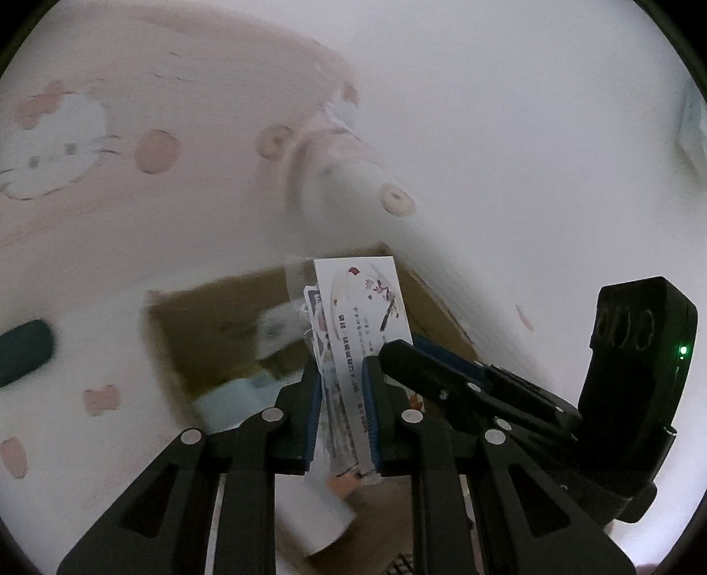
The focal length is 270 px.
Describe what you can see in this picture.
My black gripper fingers are around a thin white packet with printed text and a floral design, above an open cardboard box of assorted items on pale fabric with a cartoon cat print.
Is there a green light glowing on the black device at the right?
Yes, a small green light is lit on it.
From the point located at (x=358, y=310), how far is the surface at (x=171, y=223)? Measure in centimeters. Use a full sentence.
The actual distance between the point located at (x=358, y=310) and the surface at (x=171, y=223) is close to 37.3 centimeters.
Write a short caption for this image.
A robot gripper holds a white printed packet over an open cardboard box.
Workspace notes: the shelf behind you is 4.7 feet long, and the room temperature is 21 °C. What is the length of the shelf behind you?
The shelf behind me is 4.7 feet long.
